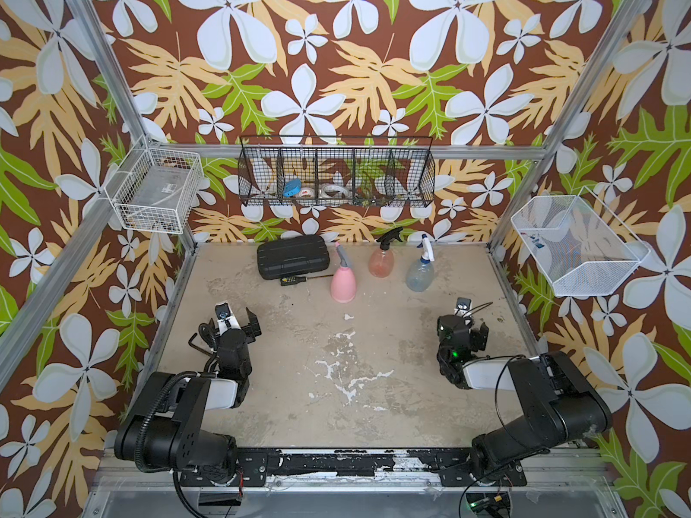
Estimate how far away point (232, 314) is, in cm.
79.4
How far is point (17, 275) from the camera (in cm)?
55.3
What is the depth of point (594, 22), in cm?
72.9
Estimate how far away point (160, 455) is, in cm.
42.8
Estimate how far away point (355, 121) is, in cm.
89.9
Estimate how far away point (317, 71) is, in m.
0.801
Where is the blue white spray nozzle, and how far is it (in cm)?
(426, 246), 98.9 cm
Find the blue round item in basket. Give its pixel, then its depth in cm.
(291, 187), 96.8 cm
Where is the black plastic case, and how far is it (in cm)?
(290, 256), 111.8 cm
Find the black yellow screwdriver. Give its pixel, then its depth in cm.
(284, 280), 109.2 cm
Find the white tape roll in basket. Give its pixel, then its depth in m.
(331, 191), 1.002 m
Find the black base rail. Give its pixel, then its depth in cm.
(238, 469), 75.0 cm
